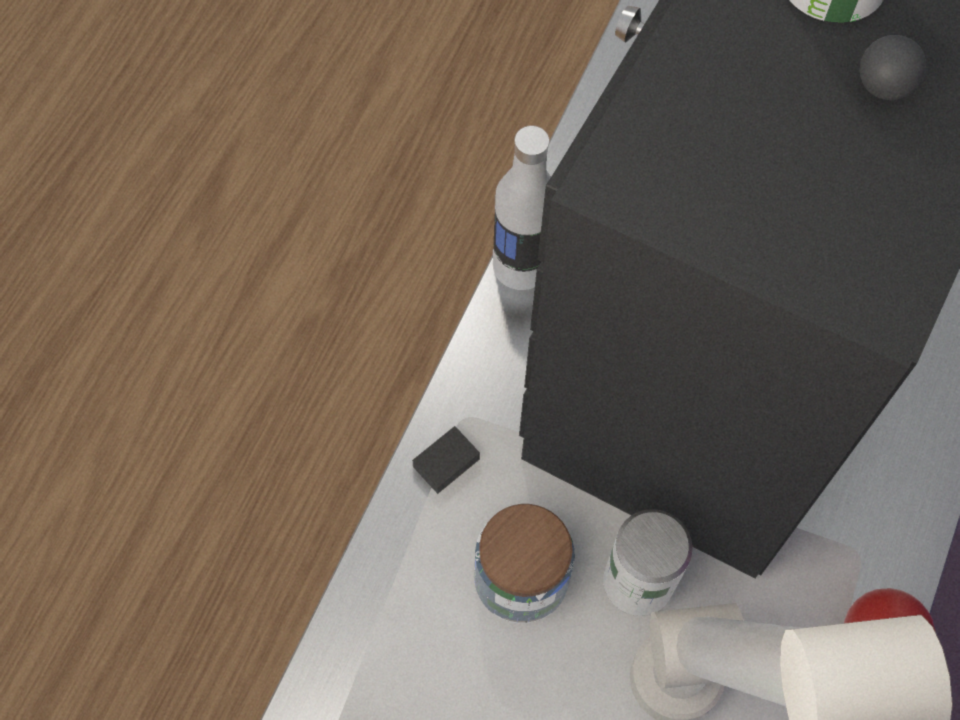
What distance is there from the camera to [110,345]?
2.264m

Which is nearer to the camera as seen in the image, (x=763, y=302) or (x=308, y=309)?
(x=763, y=302)

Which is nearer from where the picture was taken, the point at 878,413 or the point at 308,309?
the point at 878,413

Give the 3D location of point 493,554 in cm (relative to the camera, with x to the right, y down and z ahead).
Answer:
(1.2, 16.9, 119.6)

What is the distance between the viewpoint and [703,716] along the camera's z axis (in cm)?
123.6

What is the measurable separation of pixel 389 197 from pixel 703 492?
4.319 feet

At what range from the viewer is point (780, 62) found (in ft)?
3.104

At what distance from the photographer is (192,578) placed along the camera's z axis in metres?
2.104

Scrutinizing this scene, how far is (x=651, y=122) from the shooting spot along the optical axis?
0.924 metres

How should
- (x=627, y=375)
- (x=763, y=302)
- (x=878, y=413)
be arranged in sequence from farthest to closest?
(x=627, y=375)
(x=878, y=413)
(x=763, y=302)

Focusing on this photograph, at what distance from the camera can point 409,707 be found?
1241 millimetres

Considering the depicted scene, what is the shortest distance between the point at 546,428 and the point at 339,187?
124.8cm

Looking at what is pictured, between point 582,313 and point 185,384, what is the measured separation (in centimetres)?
134.6

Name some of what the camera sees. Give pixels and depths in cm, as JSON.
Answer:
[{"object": "jar", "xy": [523, 563], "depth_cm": 119.3}, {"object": "can", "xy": [647, 562], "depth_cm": 117.4}]

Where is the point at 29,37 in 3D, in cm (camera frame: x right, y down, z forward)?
(-82.4, -59.0, 251.8)

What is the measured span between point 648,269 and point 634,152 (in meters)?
0.079

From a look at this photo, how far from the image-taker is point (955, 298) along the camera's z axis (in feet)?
4.662

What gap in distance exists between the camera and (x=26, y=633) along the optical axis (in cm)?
206.5
